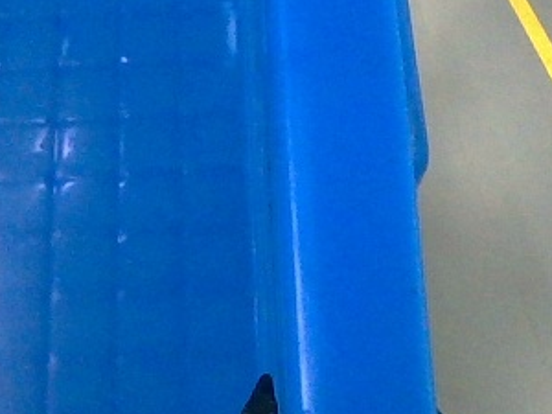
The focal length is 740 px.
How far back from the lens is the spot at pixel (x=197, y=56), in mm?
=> 269
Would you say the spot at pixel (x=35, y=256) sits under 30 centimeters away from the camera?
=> Yes.
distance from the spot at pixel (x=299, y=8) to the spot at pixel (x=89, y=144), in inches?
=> 6.8
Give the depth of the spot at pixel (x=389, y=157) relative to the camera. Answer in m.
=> 0.081
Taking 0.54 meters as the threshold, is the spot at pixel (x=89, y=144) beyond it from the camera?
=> No.
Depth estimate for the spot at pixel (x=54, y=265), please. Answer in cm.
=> 23.3
